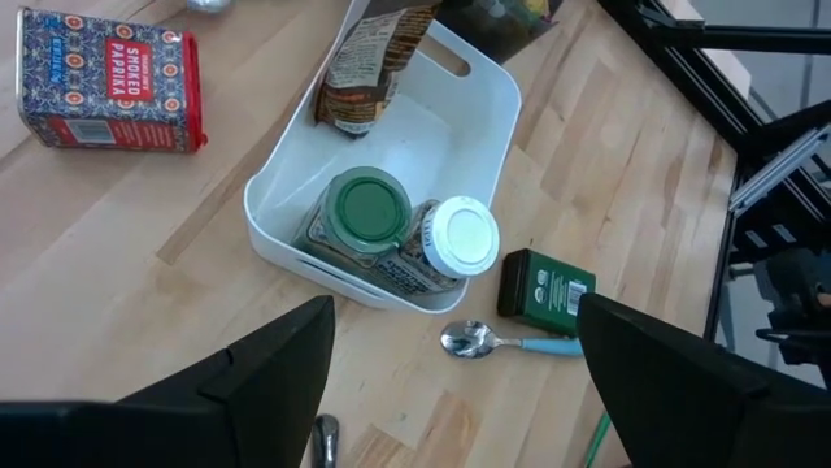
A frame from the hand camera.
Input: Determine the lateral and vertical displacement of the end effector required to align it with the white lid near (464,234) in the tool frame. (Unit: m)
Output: 0.01 metres right and 0.02 metres down.
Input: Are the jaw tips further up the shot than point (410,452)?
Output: Yes.
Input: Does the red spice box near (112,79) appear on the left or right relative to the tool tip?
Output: Left.
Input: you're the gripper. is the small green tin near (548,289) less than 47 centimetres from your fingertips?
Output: Yes.
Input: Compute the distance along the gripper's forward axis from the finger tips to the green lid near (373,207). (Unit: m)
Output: 0.10 metres.
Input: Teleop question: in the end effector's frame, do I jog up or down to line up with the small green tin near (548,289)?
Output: Down.
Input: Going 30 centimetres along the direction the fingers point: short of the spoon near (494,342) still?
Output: No.
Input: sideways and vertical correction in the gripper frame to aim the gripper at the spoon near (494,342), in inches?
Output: 2 inches right and 6 inches down.
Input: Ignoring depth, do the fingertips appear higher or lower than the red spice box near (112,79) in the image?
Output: Lower.
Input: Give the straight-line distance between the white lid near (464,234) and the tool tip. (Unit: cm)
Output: 12 centimetres.
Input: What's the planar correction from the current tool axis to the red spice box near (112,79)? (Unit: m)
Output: 0.18 metres left and 0.06 metres up.
